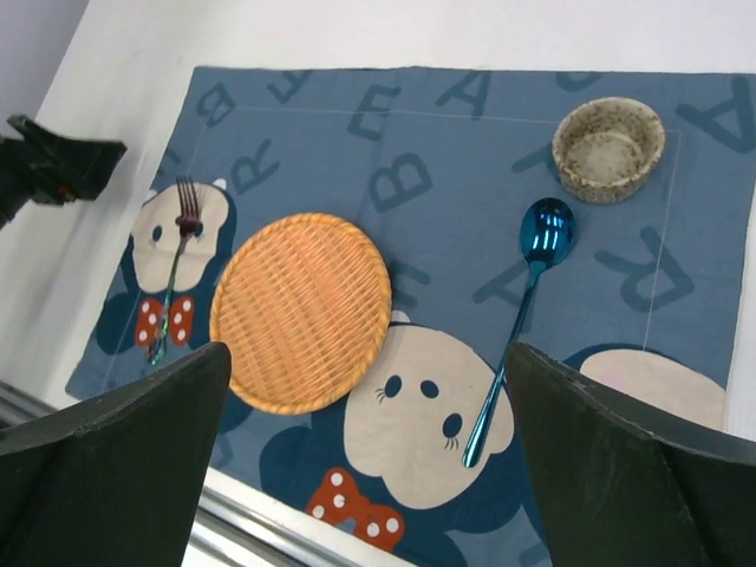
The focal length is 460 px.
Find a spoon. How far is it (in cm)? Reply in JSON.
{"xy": [547, 229], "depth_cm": 33.8}
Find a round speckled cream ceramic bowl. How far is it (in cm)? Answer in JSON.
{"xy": [607, 147], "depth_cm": 35.9}
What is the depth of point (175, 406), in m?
0.11
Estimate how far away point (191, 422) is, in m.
0.12
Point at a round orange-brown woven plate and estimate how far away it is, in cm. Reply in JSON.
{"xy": [300, 313], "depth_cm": 41.8}
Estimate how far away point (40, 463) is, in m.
0.07
